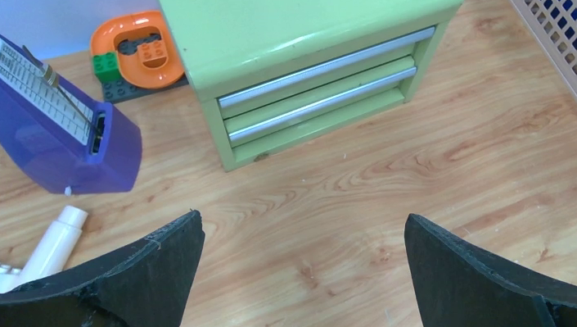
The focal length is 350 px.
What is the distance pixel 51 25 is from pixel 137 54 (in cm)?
12.1

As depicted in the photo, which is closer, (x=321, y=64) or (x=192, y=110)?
(x=321, y=64)

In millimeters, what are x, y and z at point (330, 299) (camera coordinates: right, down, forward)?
(46, 150, 381)

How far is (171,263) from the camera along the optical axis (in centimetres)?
11.4

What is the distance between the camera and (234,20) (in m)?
0.30

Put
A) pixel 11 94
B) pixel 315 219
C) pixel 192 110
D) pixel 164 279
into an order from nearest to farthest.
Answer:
1. pixel 164 279
2. pixel 11 94
3. pixel 315 219
4. pixel 192 110

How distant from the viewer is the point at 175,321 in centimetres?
11.8

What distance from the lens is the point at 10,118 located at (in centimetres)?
32.5

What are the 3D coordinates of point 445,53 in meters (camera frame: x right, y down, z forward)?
(0.243, -0.170, 0.541)

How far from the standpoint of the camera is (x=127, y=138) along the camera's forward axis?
436mm

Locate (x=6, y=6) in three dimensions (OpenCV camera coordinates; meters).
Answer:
(-0.353, -0.195, 0.468)

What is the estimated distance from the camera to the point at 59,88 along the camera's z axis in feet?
1.11

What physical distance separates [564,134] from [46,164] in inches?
25.57

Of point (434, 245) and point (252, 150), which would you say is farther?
point (252, 150)

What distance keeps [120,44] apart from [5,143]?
23.3 cm

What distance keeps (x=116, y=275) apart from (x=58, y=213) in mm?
417

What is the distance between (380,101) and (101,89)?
38.7cm

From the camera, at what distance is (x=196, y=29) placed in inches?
11.90

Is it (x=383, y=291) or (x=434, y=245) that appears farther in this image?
(x=383, y=291)

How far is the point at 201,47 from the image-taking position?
0.971 feet

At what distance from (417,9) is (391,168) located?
19.7 centimetres

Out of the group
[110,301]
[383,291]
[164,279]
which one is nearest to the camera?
[110,301]

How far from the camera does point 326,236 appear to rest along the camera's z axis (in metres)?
0.41
